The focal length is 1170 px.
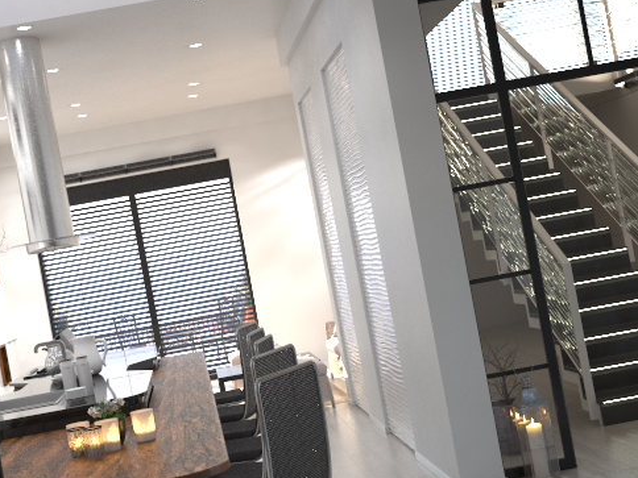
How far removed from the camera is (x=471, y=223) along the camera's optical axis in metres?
6.53

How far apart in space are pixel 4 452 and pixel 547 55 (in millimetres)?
3616

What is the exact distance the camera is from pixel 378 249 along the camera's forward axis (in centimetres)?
767

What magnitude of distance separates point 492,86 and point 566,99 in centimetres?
359

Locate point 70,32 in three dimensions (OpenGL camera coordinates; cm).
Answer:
(-186, 155, -862)

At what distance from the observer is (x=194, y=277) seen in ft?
48.7

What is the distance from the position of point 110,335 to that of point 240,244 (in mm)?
2005

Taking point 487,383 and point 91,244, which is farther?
point 91,244

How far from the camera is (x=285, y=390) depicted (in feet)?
14.5

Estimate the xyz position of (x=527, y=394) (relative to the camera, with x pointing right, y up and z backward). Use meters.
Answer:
(1.11, -0.83, -6.36)

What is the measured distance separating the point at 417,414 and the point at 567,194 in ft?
11.4

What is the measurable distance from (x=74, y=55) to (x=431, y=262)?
4.48 meters

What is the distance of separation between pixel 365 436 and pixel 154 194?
22.8 ft

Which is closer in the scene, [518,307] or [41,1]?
[518,307]

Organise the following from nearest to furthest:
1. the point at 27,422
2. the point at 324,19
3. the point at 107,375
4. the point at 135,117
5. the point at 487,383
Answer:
the point at 27,422
the point at 487,383
the point at 107,375
the point at 324,19
the point at 135,117

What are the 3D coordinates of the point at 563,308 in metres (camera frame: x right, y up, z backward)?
(1.59, -0.46, -7.82)

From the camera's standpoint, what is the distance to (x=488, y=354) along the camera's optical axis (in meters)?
6.52

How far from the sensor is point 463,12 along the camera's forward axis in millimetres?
6547

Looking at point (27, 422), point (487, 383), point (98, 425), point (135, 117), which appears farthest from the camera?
point (135, 117)

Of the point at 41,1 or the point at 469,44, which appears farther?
the point at 41,1

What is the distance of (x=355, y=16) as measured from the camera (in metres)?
6.86

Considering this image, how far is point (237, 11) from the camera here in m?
9.08

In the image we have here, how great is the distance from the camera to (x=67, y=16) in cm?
810
